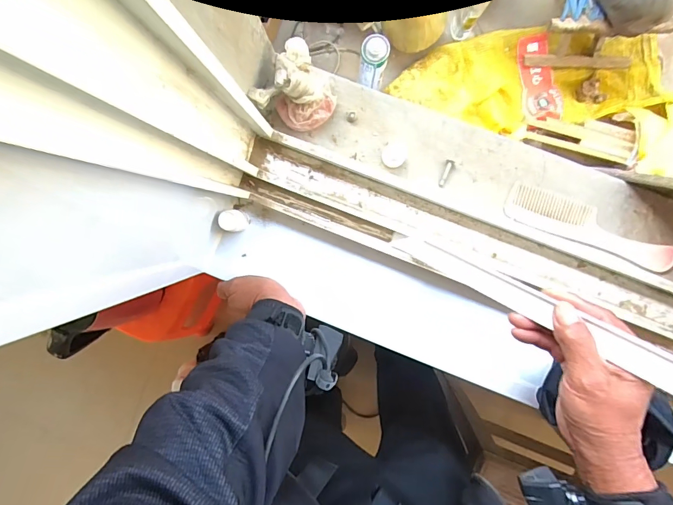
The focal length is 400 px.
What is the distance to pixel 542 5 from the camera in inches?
47.38

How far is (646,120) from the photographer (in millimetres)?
1172

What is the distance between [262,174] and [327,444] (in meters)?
0.46

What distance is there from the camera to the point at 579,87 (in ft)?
4.13

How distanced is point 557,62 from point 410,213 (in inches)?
42.72

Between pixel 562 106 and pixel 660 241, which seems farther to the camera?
pixel 562 106

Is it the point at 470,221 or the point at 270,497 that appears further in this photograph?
the point at 470,221

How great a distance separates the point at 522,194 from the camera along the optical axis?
1.668 ft

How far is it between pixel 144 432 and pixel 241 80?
34.9 cm

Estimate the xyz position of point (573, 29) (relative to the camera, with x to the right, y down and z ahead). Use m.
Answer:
(0.609, -0.579, 1.075)

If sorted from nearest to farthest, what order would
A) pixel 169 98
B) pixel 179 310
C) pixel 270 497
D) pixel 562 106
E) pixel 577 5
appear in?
pixel 169 98, pixel 270 497, pixel 179 310, pixel 577 5, pixel 562 106

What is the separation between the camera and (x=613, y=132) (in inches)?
48.19

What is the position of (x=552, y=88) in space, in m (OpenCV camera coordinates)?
(0.659, -0.503, 1.272)

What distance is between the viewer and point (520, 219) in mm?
505

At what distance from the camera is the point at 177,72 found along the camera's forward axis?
265 mm

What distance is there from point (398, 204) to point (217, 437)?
33.2 centimetres

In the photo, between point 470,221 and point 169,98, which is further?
point 470,221

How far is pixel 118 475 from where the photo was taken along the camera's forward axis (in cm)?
23.7

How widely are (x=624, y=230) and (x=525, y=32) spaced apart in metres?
0.99

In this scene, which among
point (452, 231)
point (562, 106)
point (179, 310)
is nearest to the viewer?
point (452, 231)

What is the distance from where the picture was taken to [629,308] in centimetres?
50.4

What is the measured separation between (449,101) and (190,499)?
121.4 centimetres

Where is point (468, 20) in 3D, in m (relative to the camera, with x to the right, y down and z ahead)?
(0.385, -0.684, 1.204)
